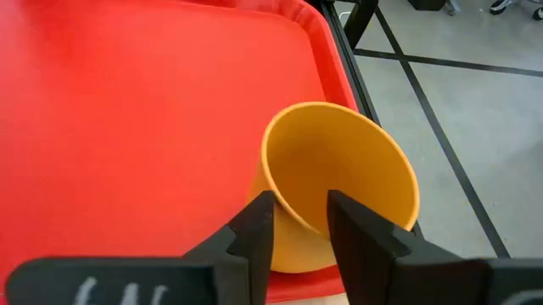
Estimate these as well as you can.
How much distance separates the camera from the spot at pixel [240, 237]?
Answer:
That's 6.6 cm.
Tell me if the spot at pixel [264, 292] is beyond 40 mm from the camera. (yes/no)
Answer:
yes
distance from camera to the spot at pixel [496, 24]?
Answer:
Somewhere near 232.0 cm.
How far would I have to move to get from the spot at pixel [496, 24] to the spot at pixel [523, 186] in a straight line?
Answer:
About 168.5 cm apart.
